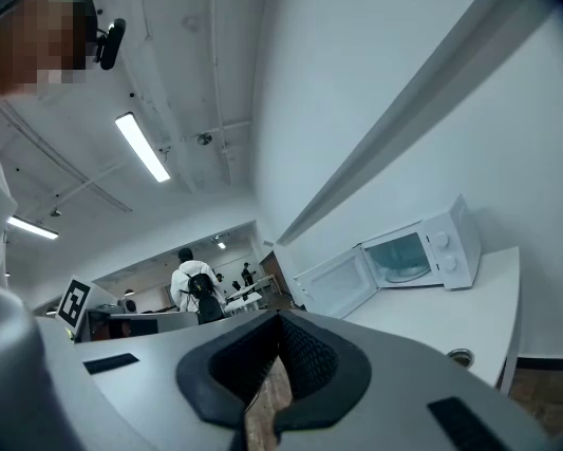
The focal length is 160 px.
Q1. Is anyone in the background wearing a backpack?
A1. Yes, a person in a white top is wearing a dark backpack.

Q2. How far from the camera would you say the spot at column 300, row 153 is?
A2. 1.34 metres

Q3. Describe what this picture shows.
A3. A tilted, low view past a gripper shows a white room with an open microwave on a white table, long ceiling lights, and people in the background.

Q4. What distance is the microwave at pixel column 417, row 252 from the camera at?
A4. 0.67 metres

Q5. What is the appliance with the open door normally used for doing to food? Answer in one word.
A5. Heating

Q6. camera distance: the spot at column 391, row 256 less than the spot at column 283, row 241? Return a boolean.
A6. true

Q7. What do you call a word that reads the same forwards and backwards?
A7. A word that reads the same in both directions is called a palindrome.

